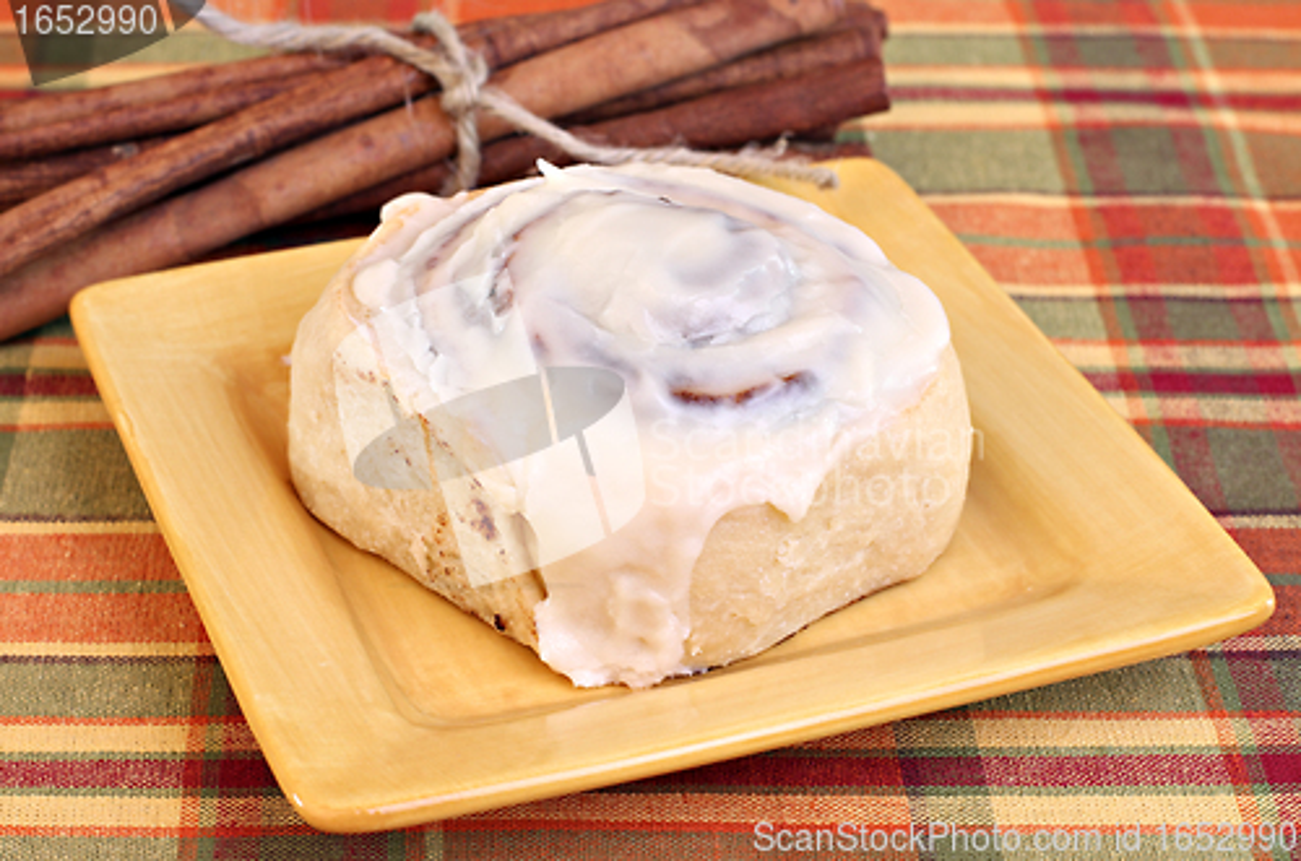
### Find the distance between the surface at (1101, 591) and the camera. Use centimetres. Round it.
29 centimetres

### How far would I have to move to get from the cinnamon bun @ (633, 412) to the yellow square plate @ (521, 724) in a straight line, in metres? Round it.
0.05 metres

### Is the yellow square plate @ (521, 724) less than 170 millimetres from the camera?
no

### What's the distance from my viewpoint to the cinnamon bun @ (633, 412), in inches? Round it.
11 inches

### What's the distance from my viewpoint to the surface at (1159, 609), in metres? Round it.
0.28 metres

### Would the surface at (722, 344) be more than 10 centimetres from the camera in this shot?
yes

